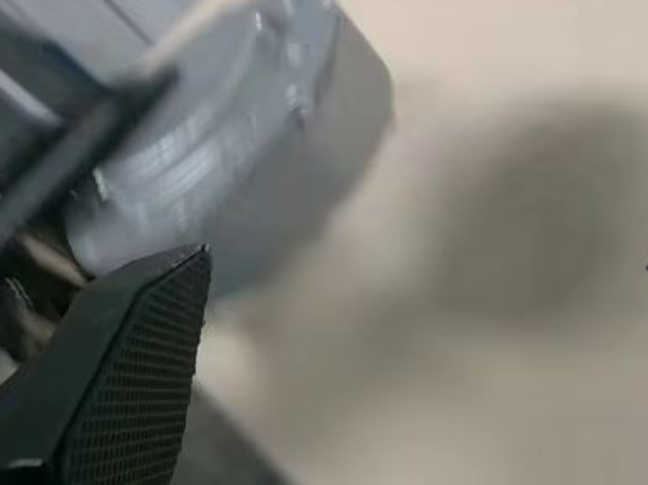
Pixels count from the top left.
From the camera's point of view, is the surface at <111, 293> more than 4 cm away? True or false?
True
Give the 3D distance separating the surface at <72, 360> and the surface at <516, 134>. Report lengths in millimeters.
Just about 211 mm.
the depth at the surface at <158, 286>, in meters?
Around 0.082 m.
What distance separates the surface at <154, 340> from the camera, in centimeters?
Its depth is about 8.0 cm.
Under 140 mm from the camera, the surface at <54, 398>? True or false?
True
